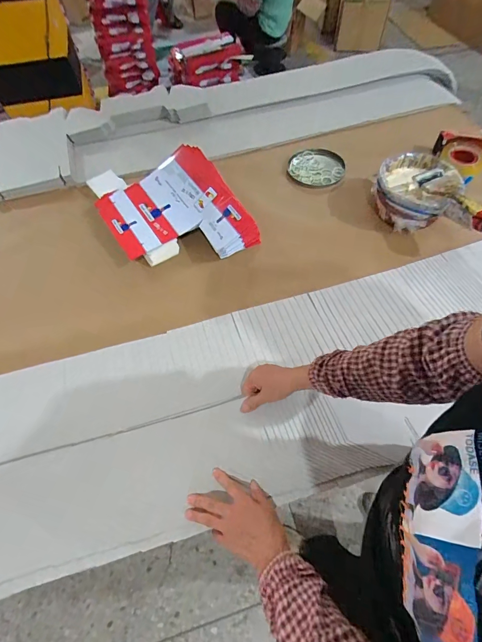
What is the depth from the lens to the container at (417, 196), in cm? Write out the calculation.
Opposite edges: (371, 191), (462, 191)
True span parallel to the image plane: about 22.8 cm
Span in the image = 462 - 371 = 91 px
Focal length: about 340 px
Distance = focal length * true span / span in the image = 340 * 22.8 / 91 = 85.2 cm
